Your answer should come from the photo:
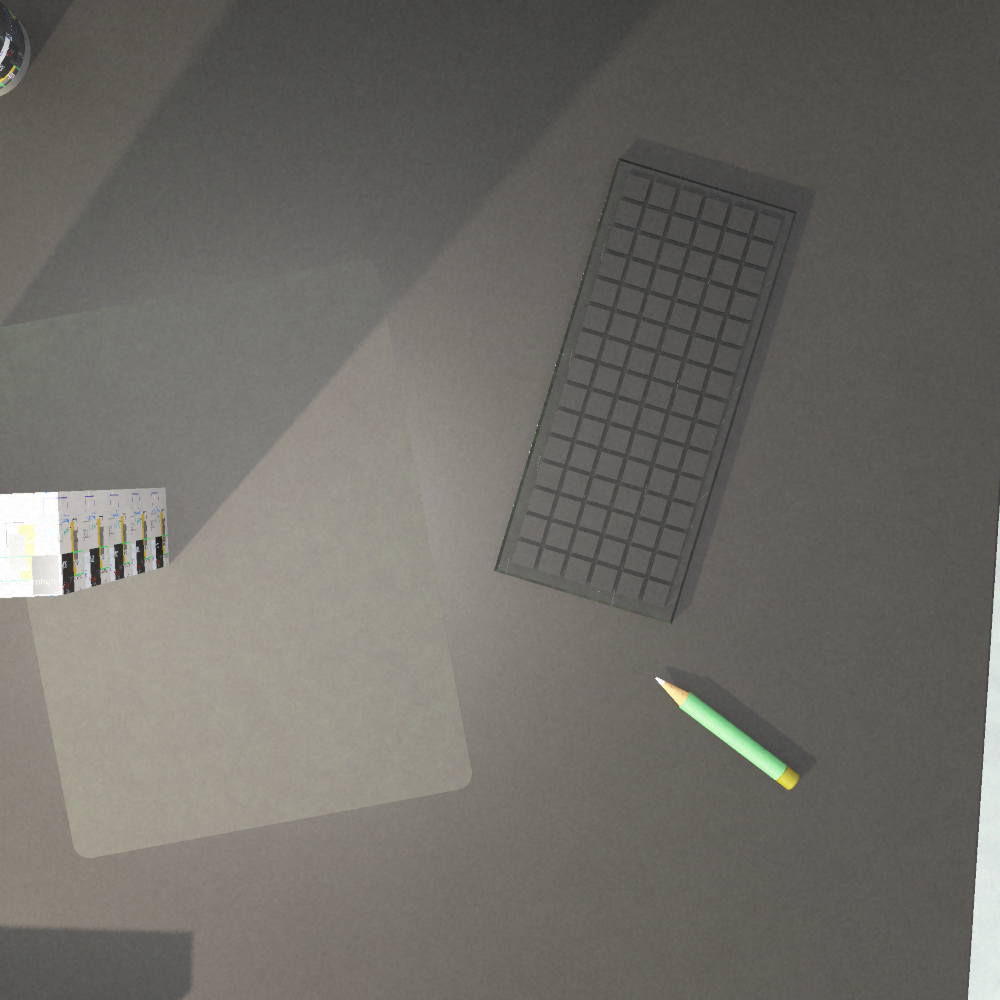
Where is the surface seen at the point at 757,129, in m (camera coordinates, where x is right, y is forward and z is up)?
(0.181, 1.268, 0.261)

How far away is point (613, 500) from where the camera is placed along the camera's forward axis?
4.126 ft

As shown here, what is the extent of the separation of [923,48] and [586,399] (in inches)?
13.51

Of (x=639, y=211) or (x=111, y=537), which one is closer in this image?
(x=111, y=537)

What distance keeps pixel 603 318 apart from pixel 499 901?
41.7cm

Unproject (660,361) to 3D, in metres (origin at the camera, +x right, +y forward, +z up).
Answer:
(0.112, 1.253, 0.096)

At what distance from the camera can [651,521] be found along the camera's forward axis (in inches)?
49.52

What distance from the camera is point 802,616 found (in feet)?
4.176

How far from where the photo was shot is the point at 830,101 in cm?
126.8

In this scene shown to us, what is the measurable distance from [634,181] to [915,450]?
0.274m

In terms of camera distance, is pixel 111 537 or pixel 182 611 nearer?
pixel 111 537

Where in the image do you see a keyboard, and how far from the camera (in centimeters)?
[645,391], 125.7 centimeters

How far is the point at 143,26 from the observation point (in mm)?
1267

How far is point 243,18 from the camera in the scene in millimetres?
1267

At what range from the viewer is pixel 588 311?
1.253 metres

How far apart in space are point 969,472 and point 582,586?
0.285 meters

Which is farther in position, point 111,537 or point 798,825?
point 798,825

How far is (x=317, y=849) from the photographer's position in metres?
1.275
